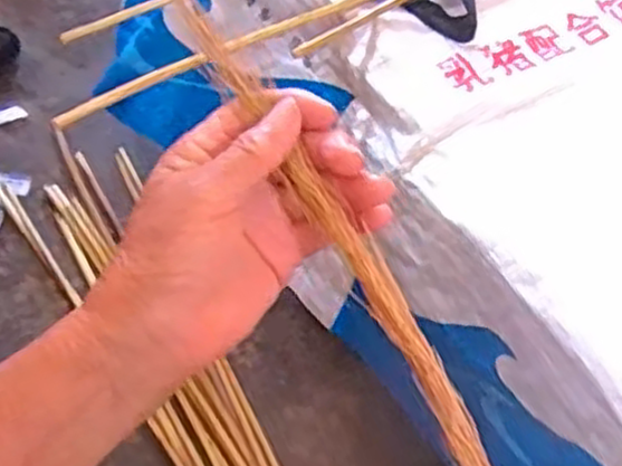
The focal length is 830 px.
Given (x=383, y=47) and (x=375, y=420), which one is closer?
(x=383, y=47)

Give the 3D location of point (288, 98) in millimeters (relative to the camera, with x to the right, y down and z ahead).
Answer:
(-9, -58, 357)

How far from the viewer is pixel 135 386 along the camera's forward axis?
33.9 cm

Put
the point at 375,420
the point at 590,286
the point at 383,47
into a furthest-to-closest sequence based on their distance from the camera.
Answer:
1. the point at 375,420
2. the point at 383,47
3. the point at 590,286

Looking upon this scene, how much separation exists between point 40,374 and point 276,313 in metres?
0.58

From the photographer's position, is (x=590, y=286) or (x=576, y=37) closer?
(x=590, y=286)

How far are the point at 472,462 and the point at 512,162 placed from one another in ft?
1.11

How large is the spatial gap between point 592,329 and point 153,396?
1.043 ft

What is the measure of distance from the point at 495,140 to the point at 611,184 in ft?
0.31

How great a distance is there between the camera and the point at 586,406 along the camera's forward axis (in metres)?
0.52

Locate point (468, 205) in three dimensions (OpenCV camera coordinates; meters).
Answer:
(0.117, -0.021, 0.604)

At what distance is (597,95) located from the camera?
655mm

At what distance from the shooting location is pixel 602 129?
2.086ft

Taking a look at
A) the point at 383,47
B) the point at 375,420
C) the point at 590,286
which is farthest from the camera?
the point at 375,420

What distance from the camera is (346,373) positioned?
86.8 centimetres

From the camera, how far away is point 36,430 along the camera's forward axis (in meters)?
0.33

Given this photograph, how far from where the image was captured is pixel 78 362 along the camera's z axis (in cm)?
32.9

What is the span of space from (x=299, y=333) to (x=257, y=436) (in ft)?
0.40

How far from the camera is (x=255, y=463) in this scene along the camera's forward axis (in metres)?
0.80

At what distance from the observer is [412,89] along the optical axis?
65.8 cm

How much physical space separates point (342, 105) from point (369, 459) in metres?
0.35

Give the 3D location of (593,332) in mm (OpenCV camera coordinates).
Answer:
(189, 66, 542)
